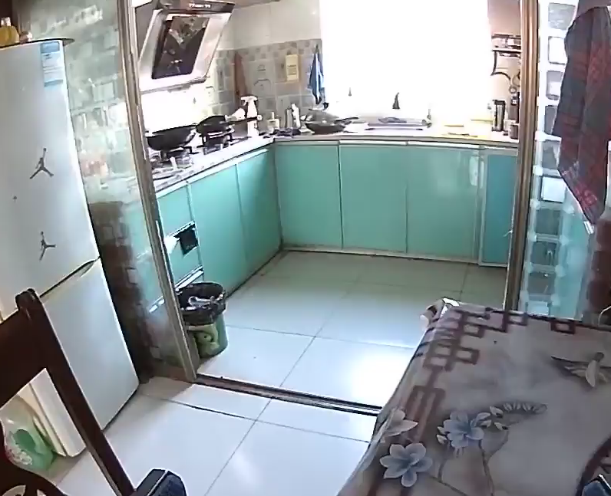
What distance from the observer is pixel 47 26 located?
5.235 feet

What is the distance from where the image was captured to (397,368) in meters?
1.970

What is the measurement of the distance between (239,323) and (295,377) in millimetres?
561

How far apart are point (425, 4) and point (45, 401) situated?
300.0cm

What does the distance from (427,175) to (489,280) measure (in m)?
0.718

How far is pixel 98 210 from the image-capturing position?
186.2 cm

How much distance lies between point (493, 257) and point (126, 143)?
207.5 cm

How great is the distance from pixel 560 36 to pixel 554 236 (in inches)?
22.10

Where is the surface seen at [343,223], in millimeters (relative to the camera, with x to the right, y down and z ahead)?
(238, -157, 3015)

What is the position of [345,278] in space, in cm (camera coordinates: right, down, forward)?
(23.8, 18.1, 279.5)

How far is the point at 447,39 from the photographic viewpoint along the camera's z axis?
9.091ft

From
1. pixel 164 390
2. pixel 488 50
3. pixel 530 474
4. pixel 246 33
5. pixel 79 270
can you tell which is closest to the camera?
pixel 530 474

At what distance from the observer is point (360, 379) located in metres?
1.922

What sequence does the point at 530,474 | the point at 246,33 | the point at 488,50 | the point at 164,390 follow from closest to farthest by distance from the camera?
the point at 530,474
the point at 164,390
the point at 488,50
the point at 246,33

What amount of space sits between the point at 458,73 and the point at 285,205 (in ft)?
4.628

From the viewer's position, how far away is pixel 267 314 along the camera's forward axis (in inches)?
98.07

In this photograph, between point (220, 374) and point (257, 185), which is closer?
point (220, 374)

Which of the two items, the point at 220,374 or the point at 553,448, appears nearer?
the point at 553,448

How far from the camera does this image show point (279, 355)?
213.8 centimetres

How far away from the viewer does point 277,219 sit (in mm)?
3153

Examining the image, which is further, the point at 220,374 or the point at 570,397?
the point at 220,374

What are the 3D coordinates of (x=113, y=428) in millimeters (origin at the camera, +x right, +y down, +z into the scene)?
(-826, 707, 1768)

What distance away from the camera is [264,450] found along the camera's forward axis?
1.598 m
